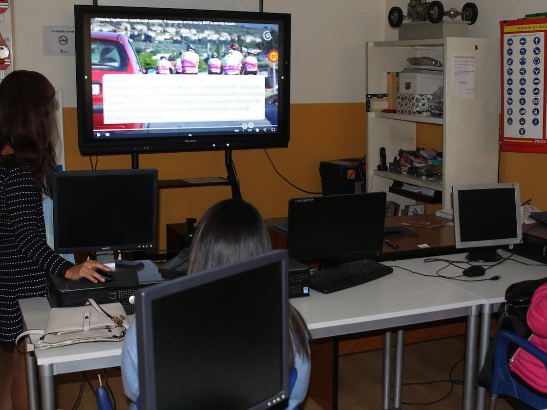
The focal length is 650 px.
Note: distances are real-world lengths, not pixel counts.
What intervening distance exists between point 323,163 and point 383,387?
7.44 ft

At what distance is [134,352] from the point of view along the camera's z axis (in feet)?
4.96

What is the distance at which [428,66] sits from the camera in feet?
14.4

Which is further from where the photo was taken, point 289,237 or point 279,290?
point 289,237

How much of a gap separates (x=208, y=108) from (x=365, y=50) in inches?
61.2

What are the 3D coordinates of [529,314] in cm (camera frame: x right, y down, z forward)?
(85, 36, 218)

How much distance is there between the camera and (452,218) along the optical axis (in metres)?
3.81

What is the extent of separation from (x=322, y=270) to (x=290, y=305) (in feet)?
4.04

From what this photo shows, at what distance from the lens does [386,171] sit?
15.8 feet

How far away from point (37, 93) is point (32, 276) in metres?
0.68

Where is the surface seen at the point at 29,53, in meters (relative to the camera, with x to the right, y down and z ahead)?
(-1.59, -0.98, 4.23)

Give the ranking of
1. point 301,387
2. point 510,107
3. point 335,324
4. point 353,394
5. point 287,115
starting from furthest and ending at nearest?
point 287,115, point 510,107, point 353,394, point 335,324, point 301,387

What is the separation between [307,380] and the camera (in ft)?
5.53

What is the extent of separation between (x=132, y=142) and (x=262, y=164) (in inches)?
44.6

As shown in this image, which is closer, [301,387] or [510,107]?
[301,387]

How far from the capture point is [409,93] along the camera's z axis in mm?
4505

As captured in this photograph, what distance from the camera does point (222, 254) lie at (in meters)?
1.50

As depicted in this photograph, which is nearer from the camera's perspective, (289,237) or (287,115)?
(289,237)

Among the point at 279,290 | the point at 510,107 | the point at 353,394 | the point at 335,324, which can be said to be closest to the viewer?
the point at 279,290

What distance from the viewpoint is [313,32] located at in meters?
5.06

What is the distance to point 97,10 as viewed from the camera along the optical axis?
4.03 m

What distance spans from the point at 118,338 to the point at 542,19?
293 centimetres

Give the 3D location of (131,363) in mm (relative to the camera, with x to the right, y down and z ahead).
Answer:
(-332, 371, 1526)
